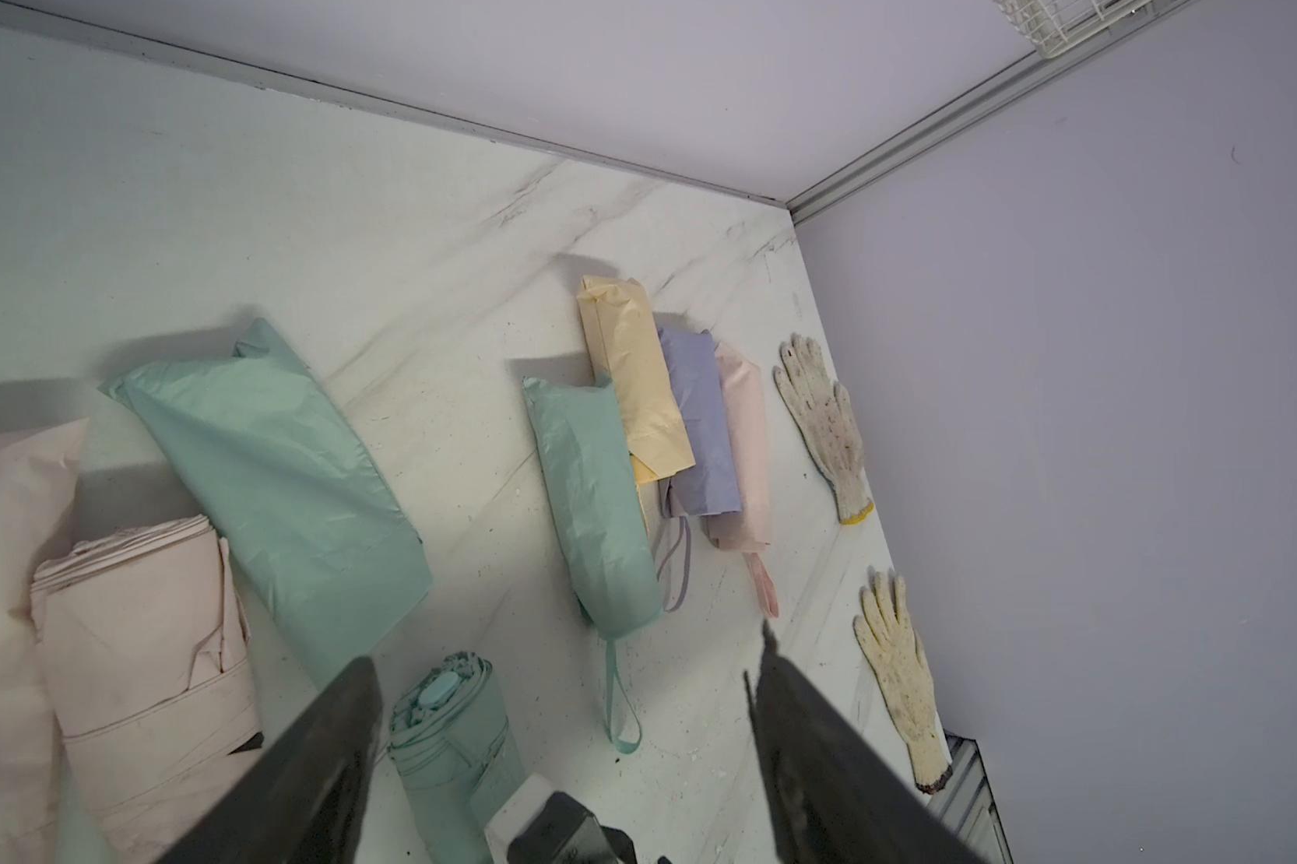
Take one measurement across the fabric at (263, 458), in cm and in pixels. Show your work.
Real span ≈ 16.7 cm
Endpoints: (192, 360), (387, 630)
Span in pixels = √((387 − 192)² + (630 − 360)²) = 333 px
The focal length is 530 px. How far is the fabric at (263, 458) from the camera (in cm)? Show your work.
Depth = focal length × real span / span in pixels = 530 × 16.7 / 333 = 26.6 cm
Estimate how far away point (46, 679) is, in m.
0.208
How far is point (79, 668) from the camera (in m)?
0.205
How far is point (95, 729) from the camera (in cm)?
20.3
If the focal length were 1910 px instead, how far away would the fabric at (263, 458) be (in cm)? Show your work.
Depth = focal length × real span / span in pixels = 1910 × 16.7 / 333 = 95.8 cm
